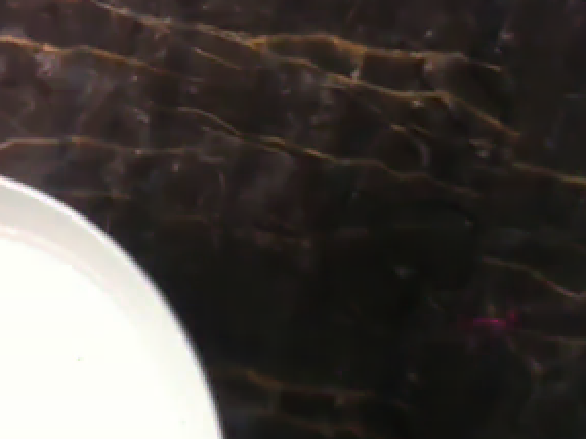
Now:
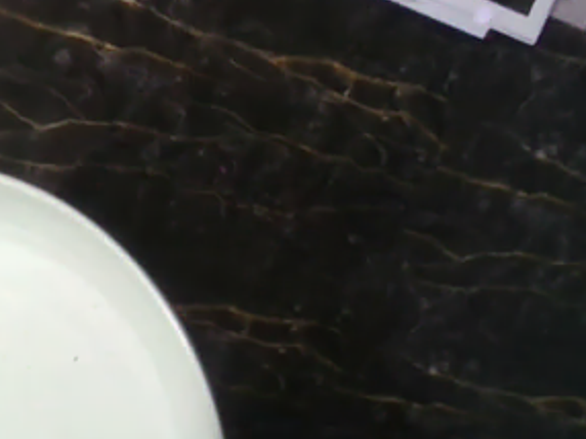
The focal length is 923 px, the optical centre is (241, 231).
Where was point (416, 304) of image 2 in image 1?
[520, 365]
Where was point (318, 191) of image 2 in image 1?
[341, 208]
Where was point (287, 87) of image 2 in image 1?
[274, 74]
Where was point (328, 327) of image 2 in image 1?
[391, 400]
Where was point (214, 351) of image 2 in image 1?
[234, 435]
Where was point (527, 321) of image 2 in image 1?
out of view
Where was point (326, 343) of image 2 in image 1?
[393, 424]
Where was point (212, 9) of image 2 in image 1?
out of view
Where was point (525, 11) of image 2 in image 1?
out of view
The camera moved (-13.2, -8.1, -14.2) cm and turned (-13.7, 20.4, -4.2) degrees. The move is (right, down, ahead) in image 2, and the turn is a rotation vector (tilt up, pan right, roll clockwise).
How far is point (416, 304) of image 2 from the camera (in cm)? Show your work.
Same point in image 1: (520, 365)
Lens distortion: small
Without the rotation = (520, 365) rotated by (13.7, -20.4, 4.2) degrees = (179, 147)
Disparity in x = 179 - 416 = -237 px
Pixels from centre = 179 - 241 = -62 px
Depth = (focal length · move right - pixels from centre · move ahead) / disparity = (923 · (-13.2) - (-62) · (-14.2)) / (-237) = (-12183.6 - 880.4) / (-237) = -13064 / (-237) = 55.1 cm
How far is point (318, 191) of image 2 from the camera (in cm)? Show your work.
Same point in image 1: (341, 208)
Lens distortion: small
Without the rotation = (341, 208) rotated by (13.7, -20.4, 4.2) degrees = (14, -29)
Disparity in x = 14 - 318 = -304 px
Pixels from centre = 14 - 241 = -227 px
Depth = (focal length · move right - pixels from centre · move ahead) / disparity = (923 · (-13.2) - (-227) · (-14.2)) / (-304) = (-12183.6 - 3223.4) / (-304) = -15407 / (-304) = 50.7 cm
